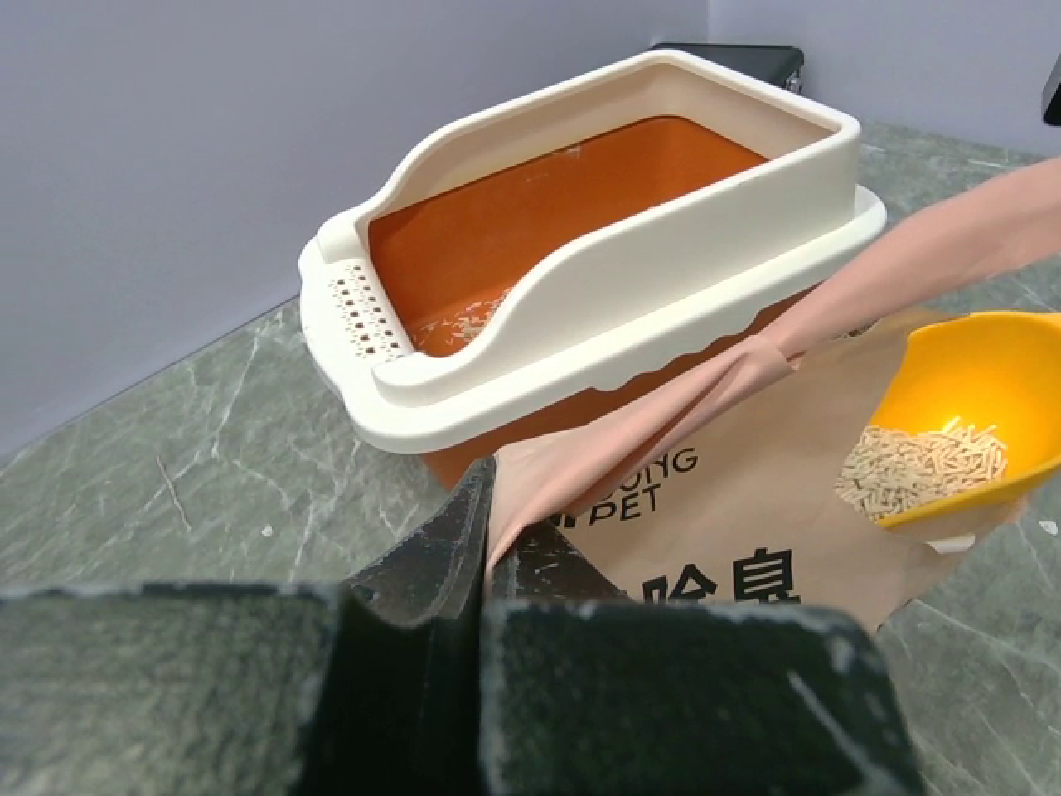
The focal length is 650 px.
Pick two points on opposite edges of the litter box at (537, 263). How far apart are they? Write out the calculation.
Real size ~ 36.8 cm
Opposite edges: (322, 371), (838, 113)
Apparent size = sqrt((838 - 322)**2 + (371 - 113)**2) = 577 px
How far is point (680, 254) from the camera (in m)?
0.382
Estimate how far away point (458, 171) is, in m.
0.548
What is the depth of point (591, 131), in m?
0.576
